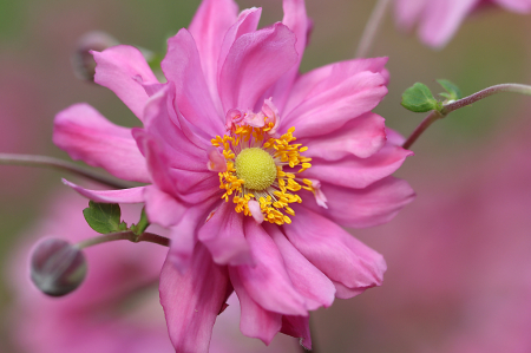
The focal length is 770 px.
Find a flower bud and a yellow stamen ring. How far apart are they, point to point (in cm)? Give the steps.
Flower bud: at (57, 267), depth ≈ 13.9 cm
Yellow stamen ring: at (262, 171), depth ≈ 15.0 cm
Difference across the image ≈ 4.1 cm
Depth difference = 15.0 − 13.9 = 1.1 cm
Straight-line distance = √(difference across the image² + depth difference²) = √(4.1² + 1.1²) = 4.2 cm
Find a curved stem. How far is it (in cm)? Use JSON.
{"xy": [124, 236], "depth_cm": 13.6}
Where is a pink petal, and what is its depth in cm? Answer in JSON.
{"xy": [364, 202], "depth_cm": 15.1}
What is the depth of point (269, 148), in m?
0.155
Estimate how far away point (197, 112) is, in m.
0.146
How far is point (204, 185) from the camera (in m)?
0.145
